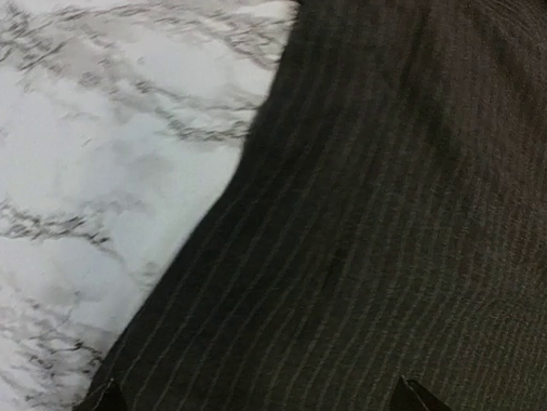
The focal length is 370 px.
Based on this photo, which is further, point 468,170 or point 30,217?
point 468,170

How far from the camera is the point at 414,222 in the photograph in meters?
0.24

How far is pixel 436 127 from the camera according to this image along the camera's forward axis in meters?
0.26

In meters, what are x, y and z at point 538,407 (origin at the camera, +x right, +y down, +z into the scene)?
(0.262, 0.192, 0.253)

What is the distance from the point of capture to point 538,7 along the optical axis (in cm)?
32.6

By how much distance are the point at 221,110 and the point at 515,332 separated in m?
0.30

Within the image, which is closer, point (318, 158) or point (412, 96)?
point (318, 158)

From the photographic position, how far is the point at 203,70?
23.2 centimetres

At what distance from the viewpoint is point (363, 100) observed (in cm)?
24.5

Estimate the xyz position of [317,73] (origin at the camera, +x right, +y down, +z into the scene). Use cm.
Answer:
(3.1, -9.1, 23.9)

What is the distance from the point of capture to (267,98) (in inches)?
9.33

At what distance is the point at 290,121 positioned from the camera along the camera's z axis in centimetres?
23.0

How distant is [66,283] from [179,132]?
0.12 meters

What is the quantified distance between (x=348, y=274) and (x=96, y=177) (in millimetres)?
168

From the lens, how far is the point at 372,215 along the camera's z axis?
23.6 cm

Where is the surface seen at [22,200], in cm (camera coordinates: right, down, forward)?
(-15.7, -0.4, 19.1)

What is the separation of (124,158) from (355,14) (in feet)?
0.65

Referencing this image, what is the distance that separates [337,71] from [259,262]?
141 mm

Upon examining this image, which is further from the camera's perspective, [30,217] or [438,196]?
[438,196]

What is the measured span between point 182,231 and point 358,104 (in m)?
0.15

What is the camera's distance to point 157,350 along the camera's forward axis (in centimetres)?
19.1
